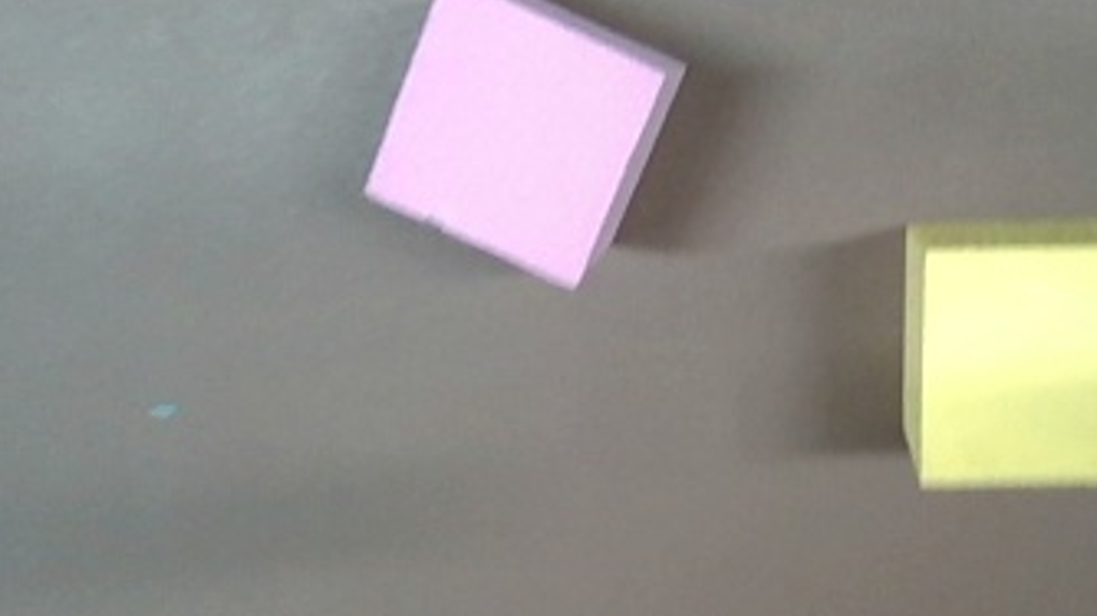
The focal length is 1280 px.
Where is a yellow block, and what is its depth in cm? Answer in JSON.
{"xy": [1029, 311], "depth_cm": 33.1}
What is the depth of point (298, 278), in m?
0.400
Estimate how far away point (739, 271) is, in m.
0.394
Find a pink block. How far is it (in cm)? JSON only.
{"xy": [528, 113], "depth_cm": 32.0}
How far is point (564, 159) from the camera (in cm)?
32.3
